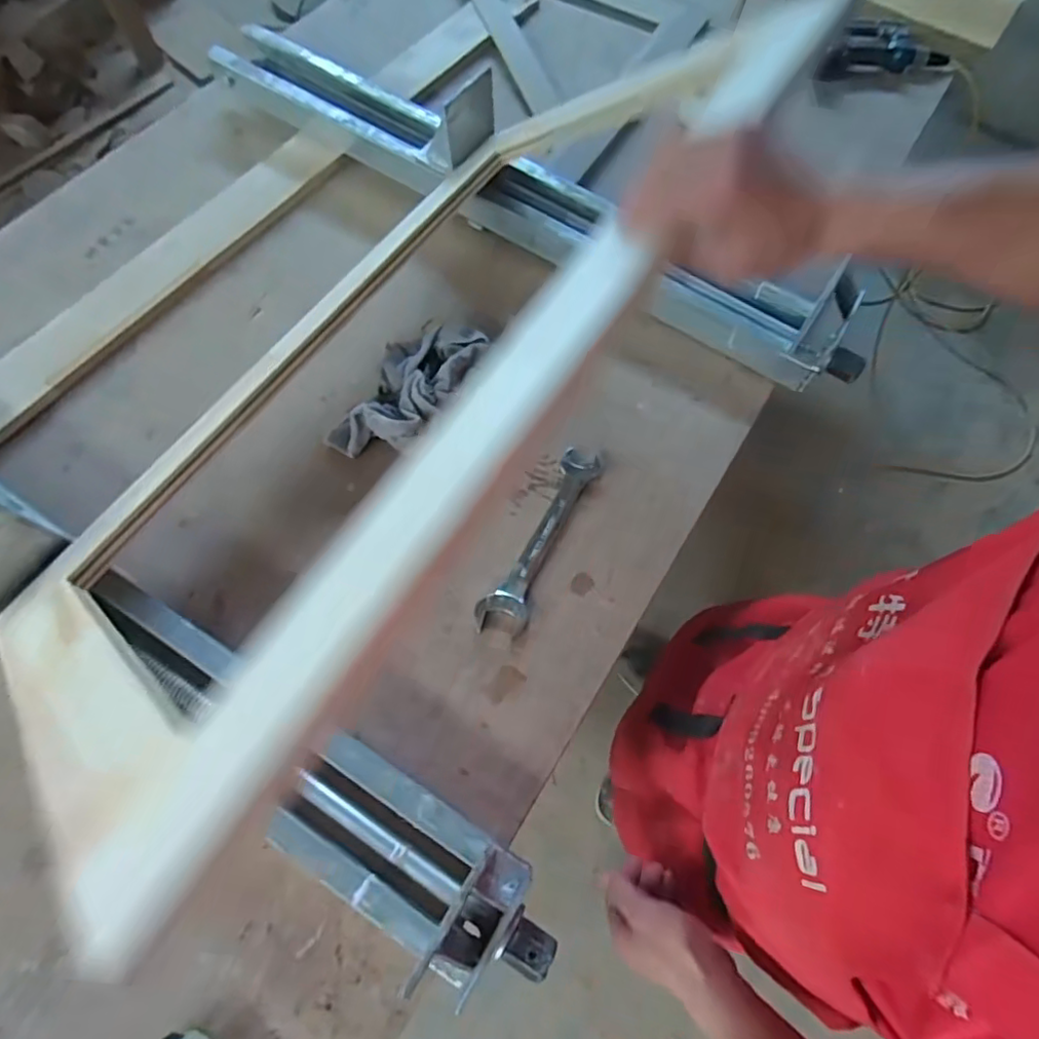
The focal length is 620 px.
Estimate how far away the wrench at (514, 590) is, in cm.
69.6
